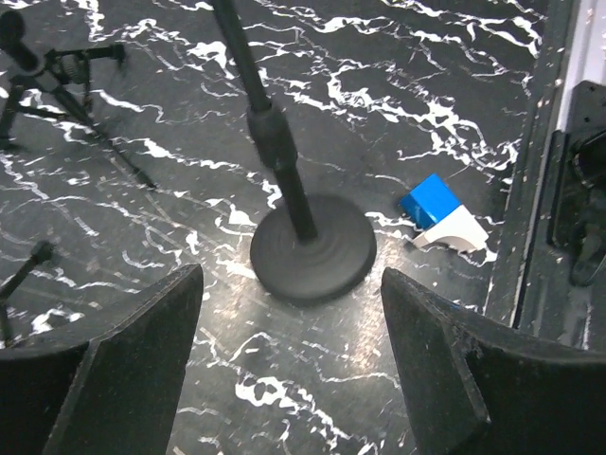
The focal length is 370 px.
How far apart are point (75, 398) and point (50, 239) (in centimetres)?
34.3

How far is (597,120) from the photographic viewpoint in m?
0.40

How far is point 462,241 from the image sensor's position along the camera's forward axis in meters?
0.34

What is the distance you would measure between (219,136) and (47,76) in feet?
0.49

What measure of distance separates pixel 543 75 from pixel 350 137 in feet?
0.79

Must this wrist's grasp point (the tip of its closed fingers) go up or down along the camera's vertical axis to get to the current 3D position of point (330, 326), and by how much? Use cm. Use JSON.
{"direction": "down", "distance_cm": 7.1}

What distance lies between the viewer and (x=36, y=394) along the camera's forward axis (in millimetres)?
55

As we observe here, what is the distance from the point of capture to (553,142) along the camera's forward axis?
398mm

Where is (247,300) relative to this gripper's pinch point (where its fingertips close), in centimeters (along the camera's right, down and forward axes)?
(-4.3, 4.7, 19.5)

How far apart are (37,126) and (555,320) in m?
0.55

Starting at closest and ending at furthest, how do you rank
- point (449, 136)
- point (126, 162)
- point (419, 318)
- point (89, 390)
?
point (89, 390)
point (419, 318)
point (126, 162)
point (449, 136)

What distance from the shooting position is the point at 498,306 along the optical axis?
14.13 inches

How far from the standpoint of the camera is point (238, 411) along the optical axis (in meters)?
0.32

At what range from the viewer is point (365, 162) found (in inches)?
15.00

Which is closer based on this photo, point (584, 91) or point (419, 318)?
point (419, 318)

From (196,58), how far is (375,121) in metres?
0.20

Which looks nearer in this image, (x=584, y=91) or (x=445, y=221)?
(x=445, y=221)

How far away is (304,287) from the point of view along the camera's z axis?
30.4 cm

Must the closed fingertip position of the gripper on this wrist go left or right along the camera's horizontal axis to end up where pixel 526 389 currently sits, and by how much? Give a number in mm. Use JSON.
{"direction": "right", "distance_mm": 38}

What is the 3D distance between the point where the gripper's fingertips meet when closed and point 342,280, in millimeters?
155

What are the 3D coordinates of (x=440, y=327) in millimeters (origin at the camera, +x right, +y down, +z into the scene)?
(35, 24, 90)

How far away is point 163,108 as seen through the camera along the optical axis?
381 mm

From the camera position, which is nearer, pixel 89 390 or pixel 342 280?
pixel 89 390

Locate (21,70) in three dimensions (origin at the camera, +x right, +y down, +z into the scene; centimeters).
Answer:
(-20.5, -11.9, 27.3)

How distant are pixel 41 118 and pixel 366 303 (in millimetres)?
374

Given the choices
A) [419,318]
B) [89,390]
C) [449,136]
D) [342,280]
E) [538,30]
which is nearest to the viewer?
[89,390]

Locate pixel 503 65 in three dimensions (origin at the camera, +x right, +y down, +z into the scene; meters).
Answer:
(0.235, -0.187, 0.417)
